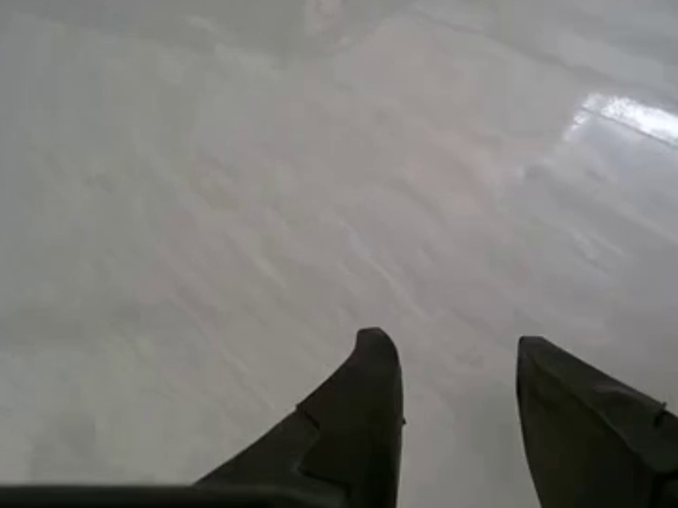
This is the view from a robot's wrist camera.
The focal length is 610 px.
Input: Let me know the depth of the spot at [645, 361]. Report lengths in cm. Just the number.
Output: 14.6
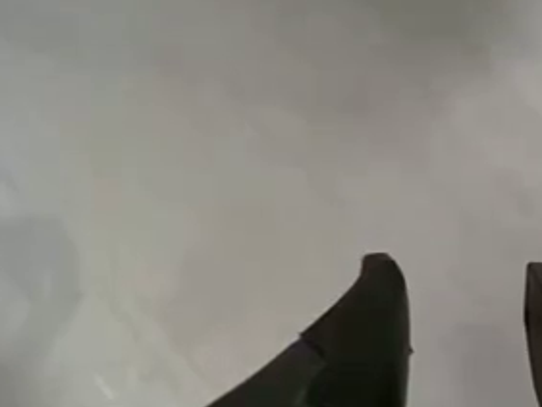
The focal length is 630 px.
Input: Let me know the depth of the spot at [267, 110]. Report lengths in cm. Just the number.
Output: 21.6
